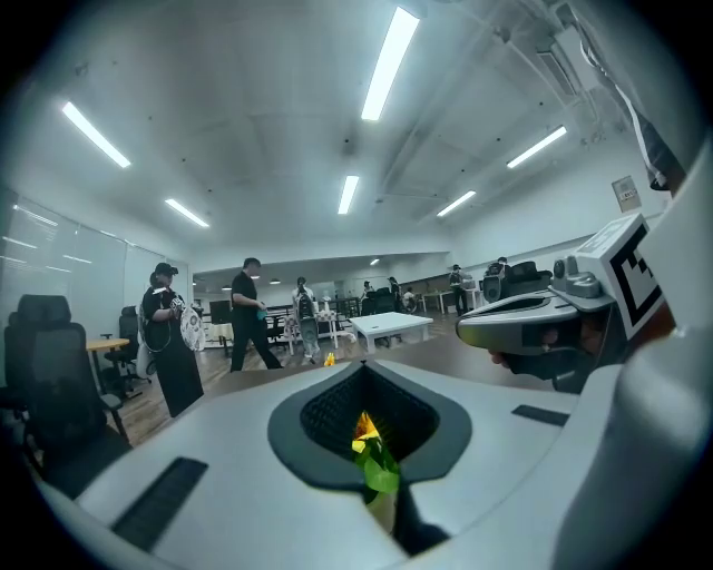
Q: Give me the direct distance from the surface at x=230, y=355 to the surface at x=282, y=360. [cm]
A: roughly 151.1 cm
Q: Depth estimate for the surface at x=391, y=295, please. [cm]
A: roughly 376.7 cm
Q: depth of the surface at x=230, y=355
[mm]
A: roughly 3111 mm
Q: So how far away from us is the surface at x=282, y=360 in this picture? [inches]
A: roughly 112.5 in
